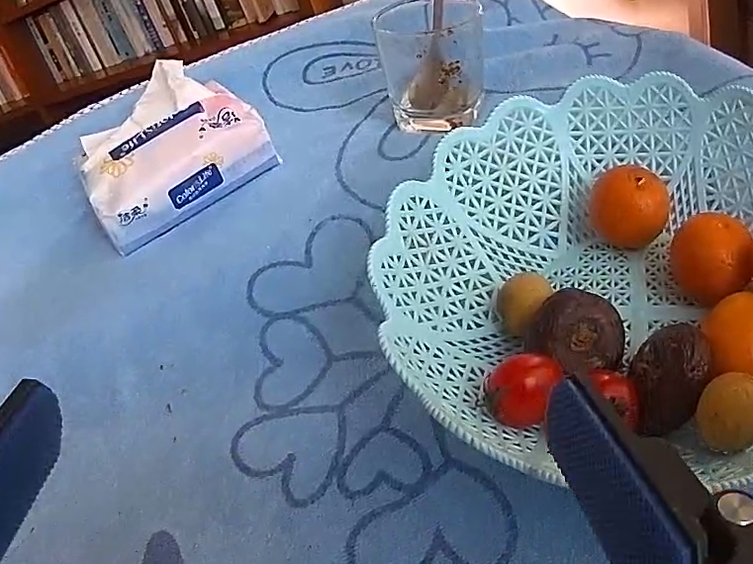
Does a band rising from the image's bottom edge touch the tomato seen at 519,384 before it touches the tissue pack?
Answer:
Yes
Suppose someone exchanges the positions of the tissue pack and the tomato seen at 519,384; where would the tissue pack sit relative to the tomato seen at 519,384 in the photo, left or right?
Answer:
Right
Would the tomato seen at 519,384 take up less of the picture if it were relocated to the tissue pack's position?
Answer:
Yes
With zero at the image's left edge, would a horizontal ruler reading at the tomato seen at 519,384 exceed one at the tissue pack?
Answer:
Yes
